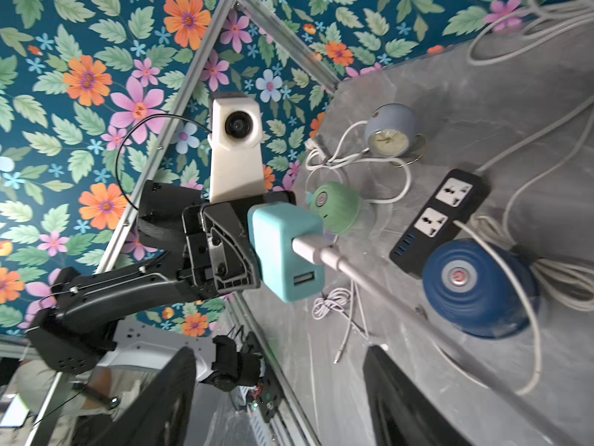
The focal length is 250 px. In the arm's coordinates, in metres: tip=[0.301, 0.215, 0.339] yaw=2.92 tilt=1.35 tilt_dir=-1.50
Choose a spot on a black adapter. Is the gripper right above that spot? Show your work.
Black adapter: pixel (460, 194)
Where the gripper would land: (536, 424)
Offset right in the picture ≈ 0.058 m, ignoring height (the point only appears left of the landing spot because of the viewpoint)
Offset up in the picture ≈ 0.235 m
Picture right, in the arm's axes = (cos(yaw), sin(yaw)) = (cos(2.92), sin(2.92)) = (-0.976, 0.220)
Picture up, in the arm's axes = (-sin(yaw), cos(yaw)) = (-0.220, -0.976)
Move = offset right × picture right + offset up × picture up = 0.058 × (-0.976, 0.220) + 0.235 × (-0.220, -0.976) = (-0.108, -0.217) m
Goal = tip + move = (0.301, 0.215) + (-0.108, -0.217) = (0.193, -0.002) m
Length of the move = √((-0.108)² + (-0.217)²) = 0.242 m
Lined up (within 0.02 m)? 0.242 ≥ 0.02, so no
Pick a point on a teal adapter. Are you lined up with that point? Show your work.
Teal adapter: pixel (279, 222)
Where the gripper would land: (536, 424)
Offset right in the picture ≈ 0.017 m, ignoring height (the point only appears left of the landing spot because of the viewpoint)
Offset up in the picture ≈ 0.049 m
Picture right, in the arm's axes = (cos(yaw), sin(yaw)) = (cos(2.92), sin(2.92)) = (-0.976, 0.220)
Picture up, in the arm's axes = (-sin(yaw), cos(yaw)) = (-0.220, -0.976)
Move = offset right × picture right + offset up × picture up = 0.017 × (-0.976, 0.220) + 0.049 × (-0.220, -0.976) = (-0.027, -0.044) m
Goal = tip + move = (0.301, 0.215) + (-0.027, -0.044) = (0.274, 0.171) m
Length of the move = √((-0.027)² + (-0.044)²) = 0.052 m
Lined up (within 0.02 m)? 0.052 ≥ 0.02, so no
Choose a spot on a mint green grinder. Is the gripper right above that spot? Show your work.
Mint green grinder: pixel (336, 203)
Where the gripper would land: (536, 424)
Offset right in the picture ≈ -0.090 m
Offset up in the picture ≈ 0.287 m
Picture right, in the arm's axes = (cos(yaw), sin(yaw)) = (cos(2.92), sin(2.92)) = (-0.976, 0.220)
Picture up, in the arm's axes = (-sin(yaw), cos(yaw)) = (-0.220, -0.976)
Move = offset right × picture right + offset up × picture up = -0.090 × (-0.976, 0.220) + 0.287 × (-0.220, -0.976) = (0.025, -0.300) m
Goal = tip + move = (0.301, 0.215) + (0.025, -0.300) = (0.326, -0.085) m
Length of the move = √(0.025² + (-0.300)²) = 0.301 m
Lined up (within 0.02 m)? 0.301 ≥ 0.02, so no
